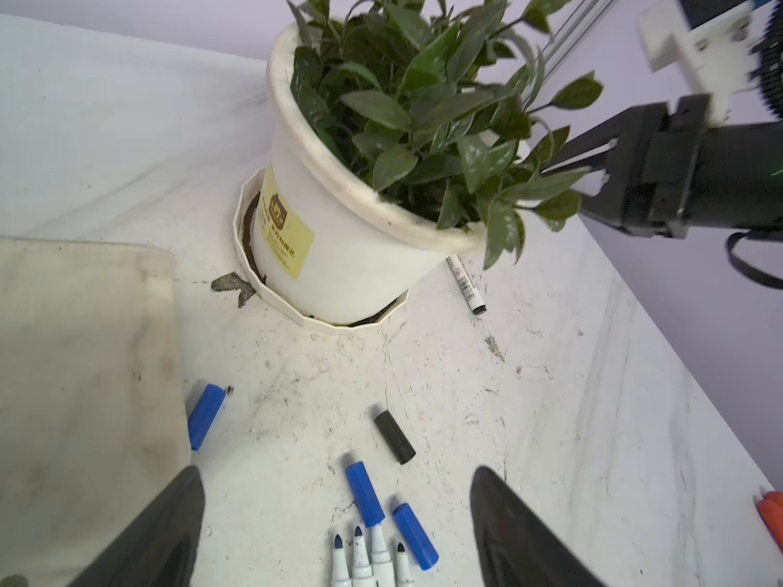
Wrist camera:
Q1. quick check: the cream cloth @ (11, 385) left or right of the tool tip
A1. left

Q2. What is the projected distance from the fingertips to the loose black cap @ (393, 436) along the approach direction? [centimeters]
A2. 11.9 cm

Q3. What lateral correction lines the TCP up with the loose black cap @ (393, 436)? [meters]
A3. right: 0.040 m

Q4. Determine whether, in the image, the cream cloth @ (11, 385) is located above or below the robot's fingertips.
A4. above

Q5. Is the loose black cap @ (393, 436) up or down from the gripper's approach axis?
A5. down

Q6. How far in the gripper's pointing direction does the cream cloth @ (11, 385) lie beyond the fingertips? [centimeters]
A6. 8.0 cm

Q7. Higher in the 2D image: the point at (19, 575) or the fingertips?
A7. the fingertips

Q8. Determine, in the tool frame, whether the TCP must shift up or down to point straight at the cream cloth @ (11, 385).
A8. down

